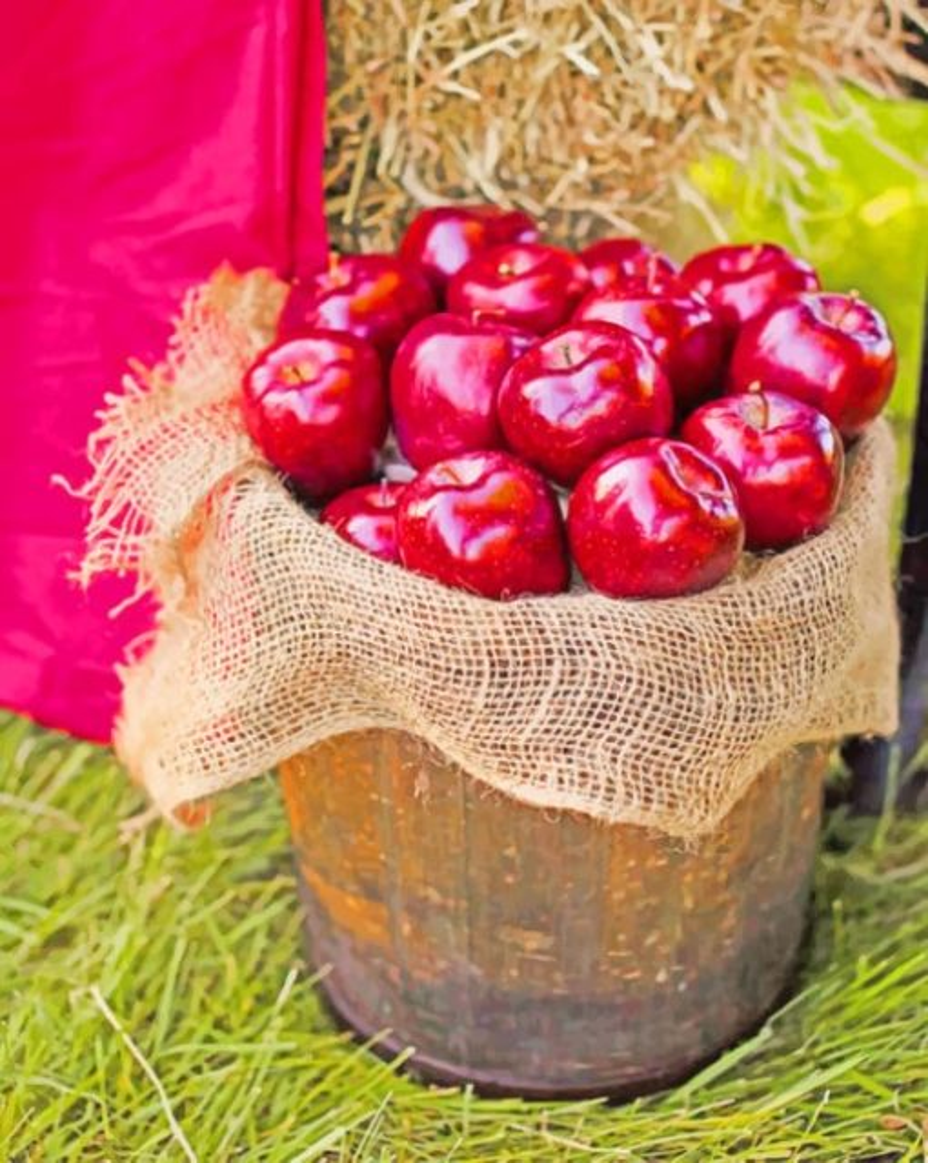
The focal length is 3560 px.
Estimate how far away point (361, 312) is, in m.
1.728
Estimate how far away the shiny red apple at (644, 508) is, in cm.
157.7
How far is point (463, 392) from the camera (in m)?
1.653
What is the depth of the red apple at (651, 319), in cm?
167.7
